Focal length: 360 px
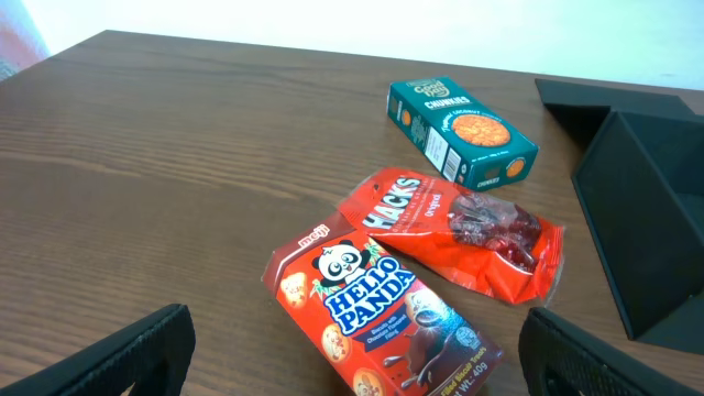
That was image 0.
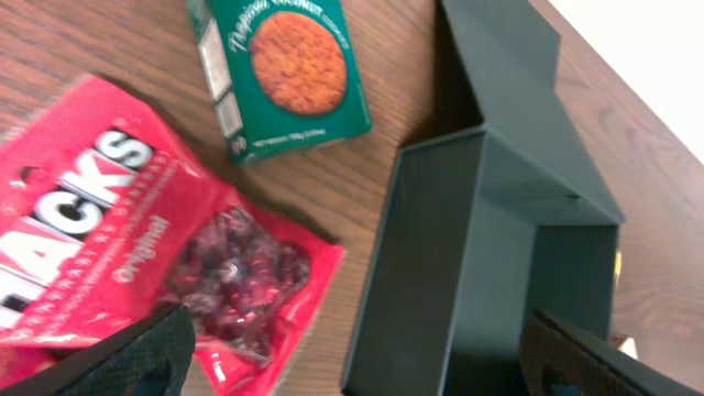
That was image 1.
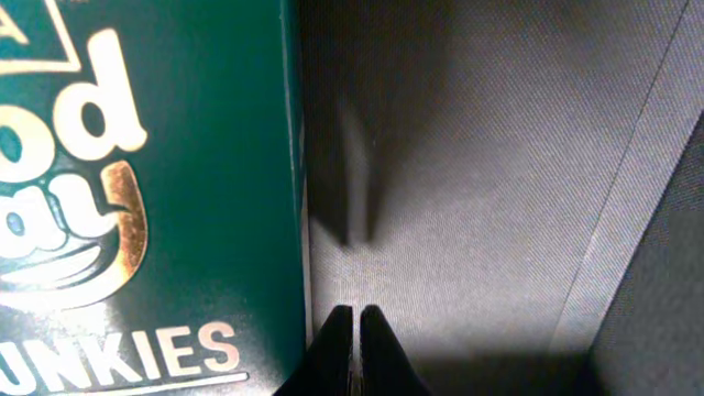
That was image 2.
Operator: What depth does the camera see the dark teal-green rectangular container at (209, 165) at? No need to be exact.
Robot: 0.06 m or so.
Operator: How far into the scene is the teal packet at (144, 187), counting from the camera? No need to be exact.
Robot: 0.06 m or so.
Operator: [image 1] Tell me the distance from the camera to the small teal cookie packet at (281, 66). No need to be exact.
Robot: Looks like 0.19 m.
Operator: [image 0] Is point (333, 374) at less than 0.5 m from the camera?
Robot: yep
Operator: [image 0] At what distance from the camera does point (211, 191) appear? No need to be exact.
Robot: Looks like 0.33 m.
